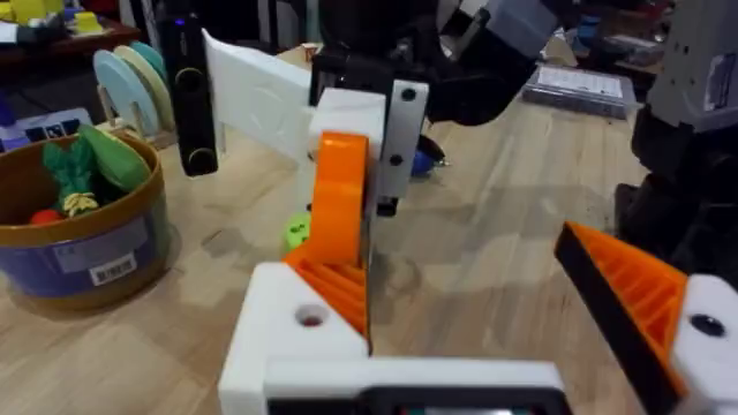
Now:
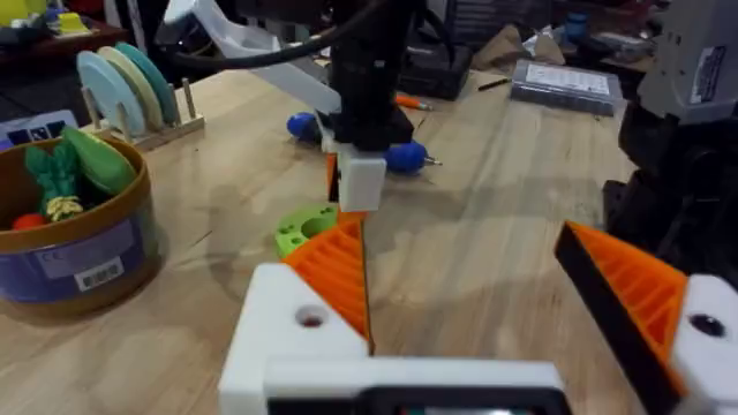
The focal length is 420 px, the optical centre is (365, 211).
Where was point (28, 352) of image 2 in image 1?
[43, 344]
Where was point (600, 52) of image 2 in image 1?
[613, 54]
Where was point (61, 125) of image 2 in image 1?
[76, 122]
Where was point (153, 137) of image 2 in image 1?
[166, 136]
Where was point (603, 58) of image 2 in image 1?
[617, 60]
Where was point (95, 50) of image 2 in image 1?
[111, 49]
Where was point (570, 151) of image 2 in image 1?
[581, 154]
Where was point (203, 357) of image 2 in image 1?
[213, 353]
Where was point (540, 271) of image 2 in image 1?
[549, 274]
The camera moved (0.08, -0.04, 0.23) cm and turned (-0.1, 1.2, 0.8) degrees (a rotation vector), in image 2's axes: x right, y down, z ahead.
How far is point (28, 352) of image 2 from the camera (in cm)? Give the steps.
Match in image 1: (43, 344)
Lens distortion: small
Corrected for the turn = (43, 344) rotated by (0.1, -1.2, -0.8) degrees = (31, 350)
Disparity in x = 31 - 28 = 3 px, too small to triangulate
Depth by eye ≈ 31.2 cm
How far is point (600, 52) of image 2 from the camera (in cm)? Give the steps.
Match in image 1: (613, 54)
Lens distortion: small
Corrected for the turn = (613, 54) rotated by (0.1, -1.2, -0.8) degrees = (599, 52)
Disparity in x = 599 - 600 = -1 px, too small to triangulate
Depth by eye ≈ 136.2 cm
